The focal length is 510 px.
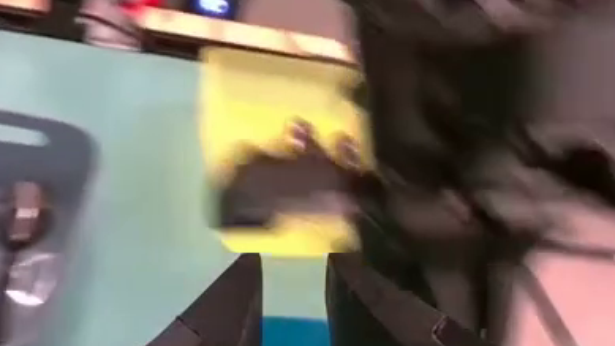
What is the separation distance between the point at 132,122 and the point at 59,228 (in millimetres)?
174

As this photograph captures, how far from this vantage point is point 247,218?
159mm

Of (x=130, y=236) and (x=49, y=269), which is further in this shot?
(x=130, y=236)

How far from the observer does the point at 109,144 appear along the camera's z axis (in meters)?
0.50

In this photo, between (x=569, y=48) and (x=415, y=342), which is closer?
(x=415, y=342)

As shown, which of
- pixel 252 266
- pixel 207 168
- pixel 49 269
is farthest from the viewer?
pixel 207 168

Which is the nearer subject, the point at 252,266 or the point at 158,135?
the point at 252,266

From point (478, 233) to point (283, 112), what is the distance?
1.507ft

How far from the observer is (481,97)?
0.18 metres

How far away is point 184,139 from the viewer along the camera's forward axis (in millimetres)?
538

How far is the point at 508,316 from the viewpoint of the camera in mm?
201

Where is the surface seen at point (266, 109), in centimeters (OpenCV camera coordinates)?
(-5.1, -7.6, 62.2)

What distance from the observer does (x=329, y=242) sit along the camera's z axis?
0.45m

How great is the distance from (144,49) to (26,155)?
31.4 cm

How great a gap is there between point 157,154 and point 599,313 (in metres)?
1.84

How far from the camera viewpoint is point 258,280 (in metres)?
0.09

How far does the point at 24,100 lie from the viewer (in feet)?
1.66

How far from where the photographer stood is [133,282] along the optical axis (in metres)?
0.38

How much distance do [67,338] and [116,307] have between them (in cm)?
4.1

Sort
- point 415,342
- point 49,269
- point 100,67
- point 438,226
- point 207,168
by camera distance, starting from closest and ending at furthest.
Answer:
point 415,342 < point 438,226 < point 49,269 < point 207,168 < point 100,67

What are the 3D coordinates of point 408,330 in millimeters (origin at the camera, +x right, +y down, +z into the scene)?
(14, 22, 73)

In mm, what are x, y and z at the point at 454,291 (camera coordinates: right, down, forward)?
(53, 43, 192)

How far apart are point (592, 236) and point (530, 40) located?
233.5 centimetres
